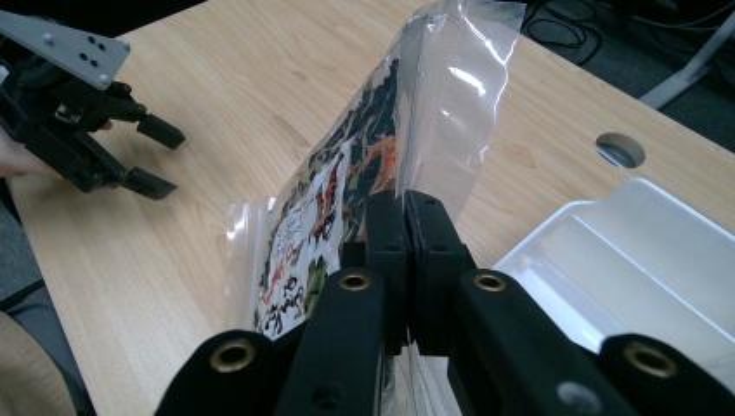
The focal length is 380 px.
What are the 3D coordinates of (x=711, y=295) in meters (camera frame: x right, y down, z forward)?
(0.228, 0.058, 0.248)

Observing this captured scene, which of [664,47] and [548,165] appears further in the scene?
[664,47]

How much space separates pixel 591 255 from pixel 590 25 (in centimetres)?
165.8

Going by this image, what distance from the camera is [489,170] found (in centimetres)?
38.1

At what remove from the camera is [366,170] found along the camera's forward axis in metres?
0.15

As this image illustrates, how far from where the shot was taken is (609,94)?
439mm

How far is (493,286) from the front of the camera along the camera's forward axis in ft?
0.24

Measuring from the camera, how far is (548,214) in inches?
13.93

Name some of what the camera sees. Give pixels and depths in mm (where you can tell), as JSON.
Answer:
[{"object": "bag", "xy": [347, 182]}, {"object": "tray", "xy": [624, 252], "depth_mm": 270}]

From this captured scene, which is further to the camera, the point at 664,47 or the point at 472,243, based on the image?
the point at 664,47

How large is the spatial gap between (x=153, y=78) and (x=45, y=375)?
0.33 m

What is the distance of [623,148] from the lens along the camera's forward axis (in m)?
0.40

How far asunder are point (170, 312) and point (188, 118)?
224 mm

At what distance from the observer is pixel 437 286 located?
3.13 inches

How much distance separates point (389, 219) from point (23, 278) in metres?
1.36

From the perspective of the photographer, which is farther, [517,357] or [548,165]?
[548,165]

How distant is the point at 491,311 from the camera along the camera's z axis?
0.211ft

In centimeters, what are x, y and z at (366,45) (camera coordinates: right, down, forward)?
(0.0, -21.0, 48.8)
